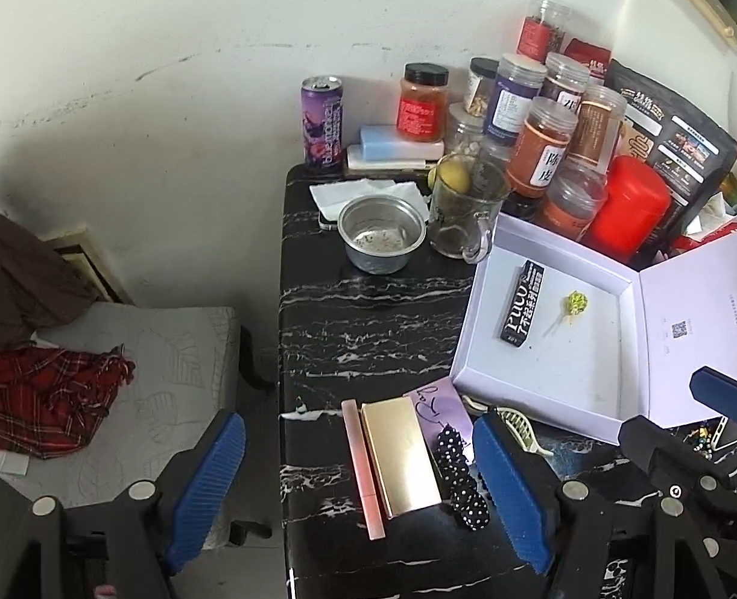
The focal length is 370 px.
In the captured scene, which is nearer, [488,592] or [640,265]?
[488,592]

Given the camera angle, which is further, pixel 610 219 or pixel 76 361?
pixel 76 361

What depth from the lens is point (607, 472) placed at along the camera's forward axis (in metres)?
0.314

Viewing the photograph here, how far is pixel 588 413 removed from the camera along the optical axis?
0.297 metres

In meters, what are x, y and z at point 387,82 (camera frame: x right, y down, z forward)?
(0.030, -0.312, 0.468)

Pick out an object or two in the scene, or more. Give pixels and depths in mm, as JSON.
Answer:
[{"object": "open white box", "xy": [483, 342], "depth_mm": 391}, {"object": "black PUCO pack", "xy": [521, 303], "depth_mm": 402}, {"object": "small green pick", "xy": [574, 304], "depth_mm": 407}, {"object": "dotted hair clip", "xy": [462, 478], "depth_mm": 285}, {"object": "steel bowl", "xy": [382, 234], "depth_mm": 469}, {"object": "black marble table", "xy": [357, 318], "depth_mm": 403}]

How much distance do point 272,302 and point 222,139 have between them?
1.450 ft

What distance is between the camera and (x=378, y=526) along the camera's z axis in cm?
27.4

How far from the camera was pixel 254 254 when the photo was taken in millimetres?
726

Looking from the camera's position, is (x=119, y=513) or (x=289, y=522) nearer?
(x=119, y=513)

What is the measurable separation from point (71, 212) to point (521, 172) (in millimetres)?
782

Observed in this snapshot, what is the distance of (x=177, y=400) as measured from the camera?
60.5cm

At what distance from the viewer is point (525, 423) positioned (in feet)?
1.077

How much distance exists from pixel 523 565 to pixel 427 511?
0.382ft

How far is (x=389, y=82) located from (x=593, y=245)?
1.229 feet

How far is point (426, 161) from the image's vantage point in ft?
1.706

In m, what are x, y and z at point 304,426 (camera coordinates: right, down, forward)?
(-0.060, 0.120, 0.333)

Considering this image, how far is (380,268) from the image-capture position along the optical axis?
41.2 cm
